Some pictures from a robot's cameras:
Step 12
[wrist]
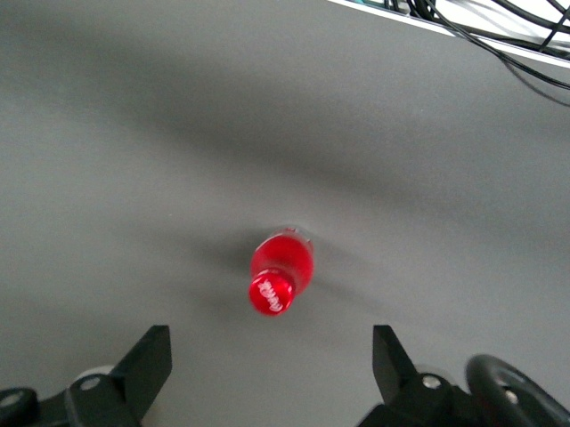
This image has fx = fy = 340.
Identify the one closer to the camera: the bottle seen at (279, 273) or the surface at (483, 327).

The bottle seen at (279, 273).

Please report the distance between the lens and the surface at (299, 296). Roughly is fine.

39 centimeters.

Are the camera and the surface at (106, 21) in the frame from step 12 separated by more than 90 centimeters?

No.

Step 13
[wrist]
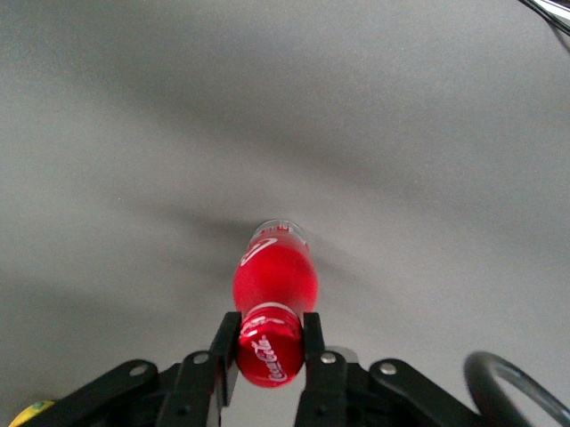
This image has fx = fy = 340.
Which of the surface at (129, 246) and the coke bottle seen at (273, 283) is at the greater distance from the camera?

The surface at (129, 246).

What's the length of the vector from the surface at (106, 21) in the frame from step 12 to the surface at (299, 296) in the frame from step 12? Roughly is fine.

38 centimeters.

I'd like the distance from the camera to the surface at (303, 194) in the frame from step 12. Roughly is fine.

38 centimeters.

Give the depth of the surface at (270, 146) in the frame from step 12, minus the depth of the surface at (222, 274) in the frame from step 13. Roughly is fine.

7 centimeters.

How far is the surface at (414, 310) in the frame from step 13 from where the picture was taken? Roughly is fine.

32 centimeters.

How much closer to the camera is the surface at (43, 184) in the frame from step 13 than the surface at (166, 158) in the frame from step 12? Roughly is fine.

9 centimeters.

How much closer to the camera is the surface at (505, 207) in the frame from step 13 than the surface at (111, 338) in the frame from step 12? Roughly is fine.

9 centimeters.

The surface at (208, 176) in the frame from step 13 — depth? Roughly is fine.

30 centimeters.

